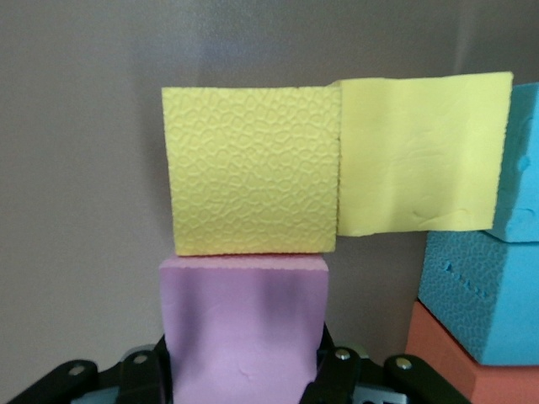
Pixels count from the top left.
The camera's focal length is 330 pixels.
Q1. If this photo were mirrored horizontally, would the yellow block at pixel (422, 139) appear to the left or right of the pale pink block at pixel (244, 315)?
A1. left

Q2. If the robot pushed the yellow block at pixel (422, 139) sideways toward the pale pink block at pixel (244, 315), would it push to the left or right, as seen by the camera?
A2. left

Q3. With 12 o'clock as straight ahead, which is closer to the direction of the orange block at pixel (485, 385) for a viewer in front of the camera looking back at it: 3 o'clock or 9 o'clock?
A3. 9 o'clock

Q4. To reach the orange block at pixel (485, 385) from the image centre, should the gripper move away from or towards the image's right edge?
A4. towards

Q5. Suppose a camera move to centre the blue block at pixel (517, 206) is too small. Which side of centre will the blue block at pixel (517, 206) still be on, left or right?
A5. right

